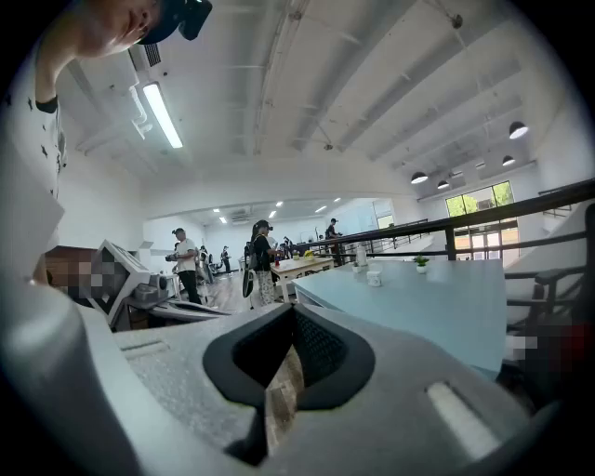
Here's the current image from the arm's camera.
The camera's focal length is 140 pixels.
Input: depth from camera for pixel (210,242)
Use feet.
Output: 17.6
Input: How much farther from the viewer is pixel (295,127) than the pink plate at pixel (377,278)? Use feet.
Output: Not found
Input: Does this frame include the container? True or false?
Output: True
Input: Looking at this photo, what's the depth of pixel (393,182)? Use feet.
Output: 15.4
